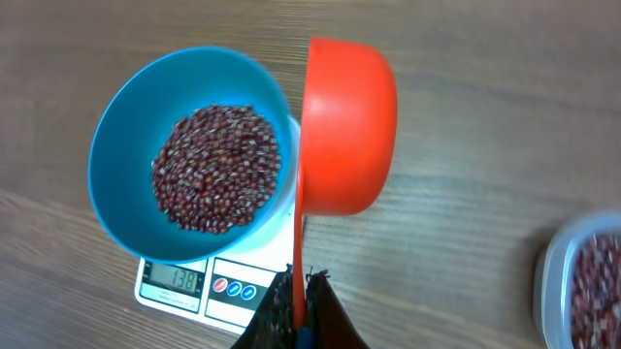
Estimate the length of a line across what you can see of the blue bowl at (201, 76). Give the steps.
Real size ≈ 16.1 cm
Edge pixels: (88, 163), (290, 146)
Size in the image = √((290 - 88)² + (163 - 146)²) = 203 px
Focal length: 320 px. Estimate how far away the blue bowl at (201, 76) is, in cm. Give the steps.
Distance from the camera = focal length · real size / size in the image = 320 · 16.1 / 203 = 25.4 cm
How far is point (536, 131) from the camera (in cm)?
28.0
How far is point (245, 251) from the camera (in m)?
0.28
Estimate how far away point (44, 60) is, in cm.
42.9
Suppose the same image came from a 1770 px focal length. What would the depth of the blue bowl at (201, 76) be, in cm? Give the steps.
Distance from the camera = focal length · real size / size in the image = 1770 · 16.1 / 203 = 140.4 cm
